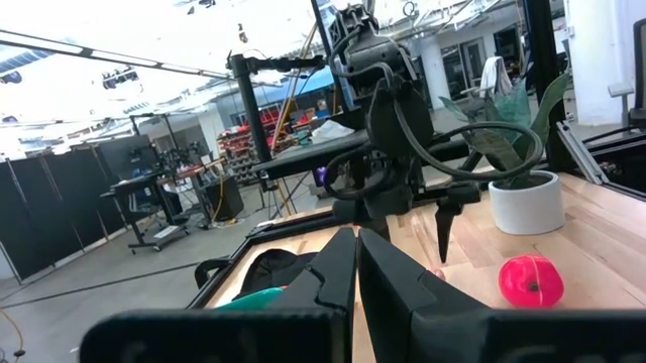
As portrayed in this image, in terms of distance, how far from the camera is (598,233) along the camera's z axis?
472 millimetres

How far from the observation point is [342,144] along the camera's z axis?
1173mm

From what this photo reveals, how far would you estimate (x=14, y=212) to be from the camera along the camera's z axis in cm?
379.6

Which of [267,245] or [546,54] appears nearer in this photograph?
[546,54]

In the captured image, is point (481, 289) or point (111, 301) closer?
point (481, 289)

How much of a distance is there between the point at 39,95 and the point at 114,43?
137.2 cm

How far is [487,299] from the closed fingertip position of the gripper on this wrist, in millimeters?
373

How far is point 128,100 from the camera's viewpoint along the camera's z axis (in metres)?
4.885

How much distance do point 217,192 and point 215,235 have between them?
0.821 meters

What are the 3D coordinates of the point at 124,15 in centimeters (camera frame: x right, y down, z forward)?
(-246.6, -207.5, 395.7)

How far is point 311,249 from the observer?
2.337ft

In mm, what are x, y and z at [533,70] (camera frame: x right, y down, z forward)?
(422, -234, 658)

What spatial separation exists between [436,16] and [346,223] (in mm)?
4490

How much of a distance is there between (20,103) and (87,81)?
82.4 cm

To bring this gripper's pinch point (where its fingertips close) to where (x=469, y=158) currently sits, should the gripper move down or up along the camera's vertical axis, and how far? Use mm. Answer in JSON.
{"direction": "up", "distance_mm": 79}

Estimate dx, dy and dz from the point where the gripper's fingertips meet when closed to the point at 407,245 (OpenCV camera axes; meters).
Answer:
(0.141, 0.094, 0.497)

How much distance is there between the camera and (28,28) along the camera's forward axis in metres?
3.412

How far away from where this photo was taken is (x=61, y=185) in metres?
4.206

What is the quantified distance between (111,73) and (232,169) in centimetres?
226.0

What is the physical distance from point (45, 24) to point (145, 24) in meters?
1.014

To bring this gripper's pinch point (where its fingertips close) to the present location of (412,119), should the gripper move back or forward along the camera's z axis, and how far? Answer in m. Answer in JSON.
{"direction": "forward", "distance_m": 0.200}

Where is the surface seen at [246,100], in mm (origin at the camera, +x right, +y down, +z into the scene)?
(-287, -307, 1184)

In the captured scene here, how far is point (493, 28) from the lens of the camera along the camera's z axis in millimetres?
4350

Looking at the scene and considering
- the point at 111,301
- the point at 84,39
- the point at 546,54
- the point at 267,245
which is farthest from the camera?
the point at 84,39

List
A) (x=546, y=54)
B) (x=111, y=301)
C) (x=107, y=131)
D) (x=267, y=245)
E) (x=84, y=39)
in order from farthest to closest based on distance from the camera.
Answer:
(x=107, y=131) → (x=84, y=39) → (x=111, y=301) → (x=267, y=245) → (x=546, y=54)

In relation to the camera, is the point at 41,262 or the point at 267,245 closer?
the point at 267,245

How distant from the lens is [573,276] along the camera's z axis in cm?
39.9
